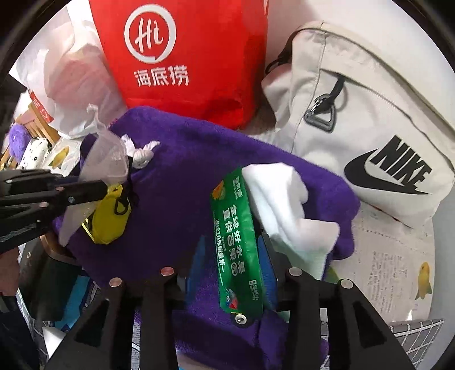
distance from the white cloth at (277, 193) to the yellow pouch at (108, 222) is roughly 0.165 m
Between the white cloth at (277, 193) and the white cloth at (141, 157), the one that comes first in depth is the white cloth at (277, 193).
